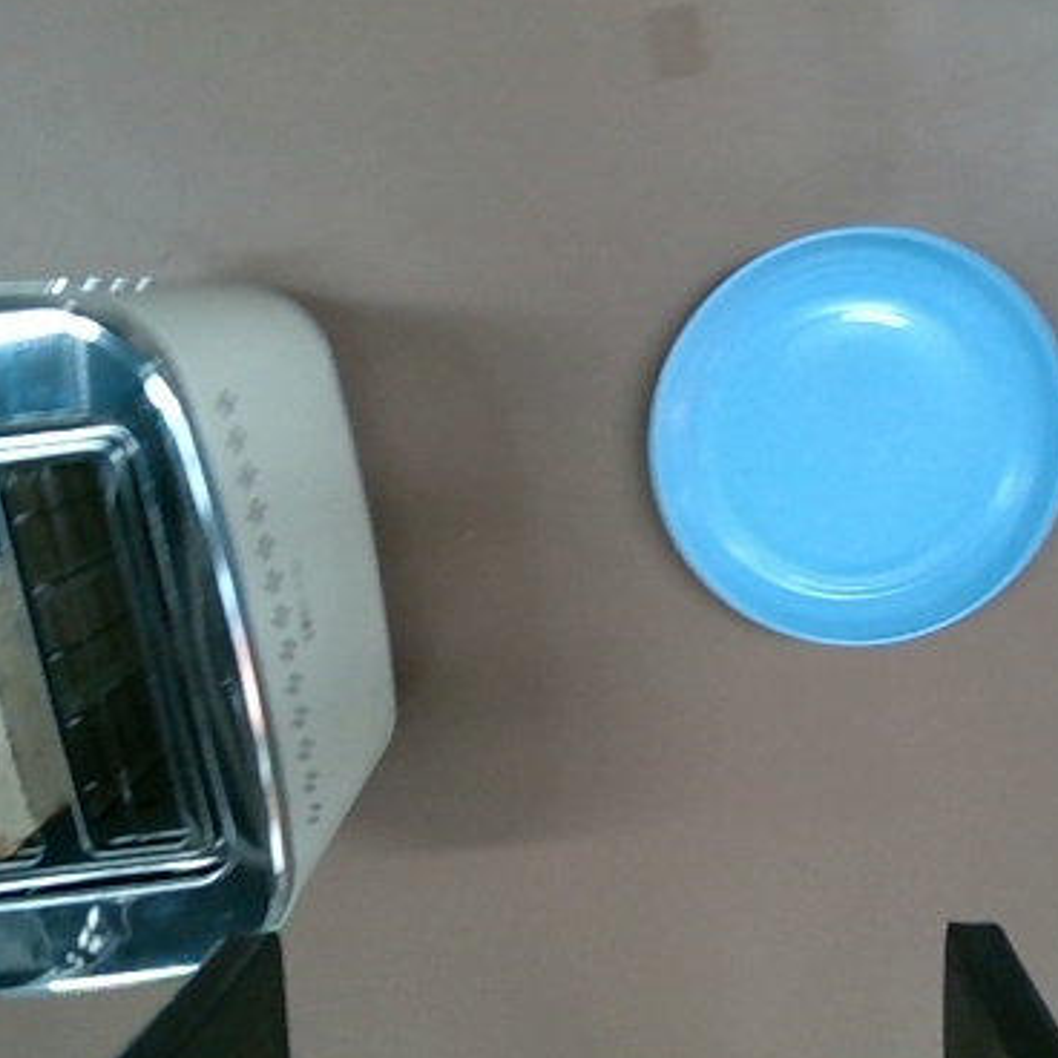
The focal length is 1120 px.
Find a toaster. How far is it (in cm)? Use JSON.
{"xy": [125, 444], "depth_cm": 35.7}
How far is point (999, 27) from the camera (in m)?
0.506
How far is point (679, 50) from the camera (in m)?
0.505
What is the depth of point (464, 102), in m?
0.507
